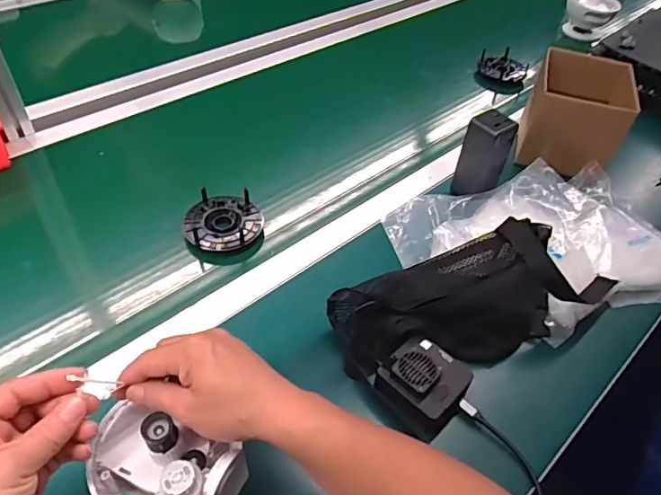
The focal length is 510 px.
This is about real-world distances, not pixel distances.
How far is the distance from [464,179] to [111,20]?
1128mm

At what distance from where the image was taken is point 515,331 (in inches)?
22.98

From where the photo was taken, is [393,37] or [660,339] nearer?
[660,339]

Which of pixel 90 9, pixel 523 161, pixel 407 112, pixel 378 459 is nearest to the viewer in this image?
pixel 378 459

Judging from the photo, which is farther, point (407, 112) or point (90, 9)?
point (90, 9)

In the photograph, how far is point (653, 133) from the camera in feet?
2.776

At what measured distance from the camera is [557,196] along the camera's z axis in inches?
28.17

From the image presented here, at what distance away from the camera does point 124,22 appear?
53.67 inches

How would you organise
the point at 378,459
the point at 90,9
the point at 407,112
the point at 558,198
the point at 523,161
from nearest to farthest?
1. the point at 378,459
2. the point at 558,198
3. the point at 523,161
4. the point at 407,112
5. the point at 90,9

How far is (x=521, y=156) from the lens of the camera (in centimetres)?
80.1

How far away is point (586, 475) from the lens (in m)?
1.064

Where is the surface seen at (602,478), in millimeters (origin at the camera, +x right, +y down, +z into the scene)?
(558, 474, 1036)

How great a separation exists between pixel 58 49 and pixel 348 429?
4.696 feet

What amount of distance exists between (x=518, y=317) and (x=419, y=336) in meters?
0.125

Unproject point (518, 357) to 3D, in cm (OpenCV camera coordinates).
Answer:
(21.7, 12.6, 58.3)

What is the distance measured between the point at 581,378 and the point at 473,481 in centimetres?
24.3

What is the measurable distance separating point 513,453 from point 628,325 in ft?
0.717

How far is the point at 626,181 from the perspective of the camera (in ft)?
2.747

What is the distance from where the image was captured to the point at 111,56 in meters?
1.475

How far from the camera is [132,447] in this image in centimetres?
42.1

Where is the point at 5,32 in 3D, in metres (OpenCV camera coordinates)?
(-0.843, -0.558, 1.350)

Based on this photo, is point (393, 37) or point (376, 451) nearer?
point (376, 451)

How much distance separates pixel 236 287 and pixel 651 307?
51.3 centimetres
